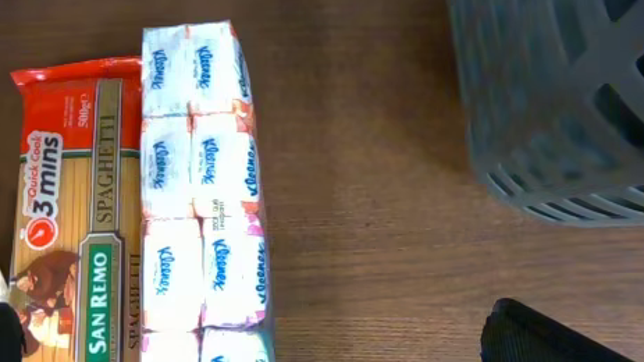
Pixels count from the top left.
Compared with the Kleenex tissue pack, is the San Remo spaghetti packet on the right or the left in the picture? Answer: left
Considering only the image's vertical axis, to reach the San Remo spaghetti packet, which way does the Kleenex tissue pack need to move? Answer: up
